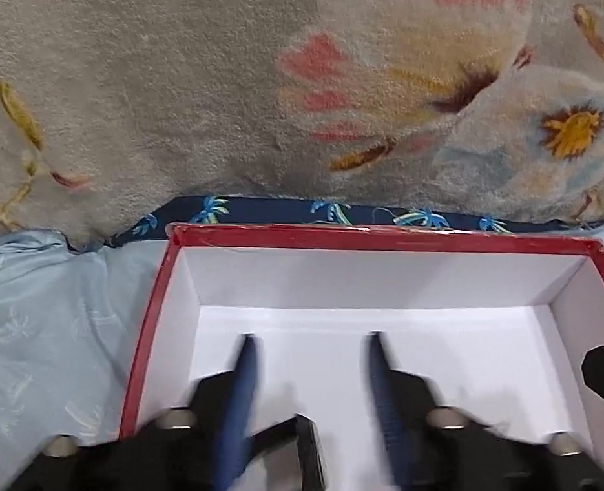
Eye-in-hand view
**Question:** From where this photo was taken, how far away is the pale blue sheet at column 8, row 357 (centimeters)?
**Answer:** Roughly 26.0 centimeters

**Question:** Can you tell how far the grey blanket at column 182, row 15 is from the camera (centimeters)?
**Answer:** Roughly 21.3 centimeters

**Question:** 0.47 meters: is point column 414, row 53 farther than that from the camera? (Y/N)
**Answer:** N

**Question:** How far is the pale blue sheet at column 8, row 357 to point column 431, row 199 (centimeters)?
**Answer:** Roughly 41.9 centimeters

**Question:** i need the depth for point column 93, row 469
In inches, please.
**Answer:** Roughly 2.6 inches

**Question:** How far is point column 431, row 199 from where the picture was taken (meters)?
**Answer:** Roughly 0.378 meters

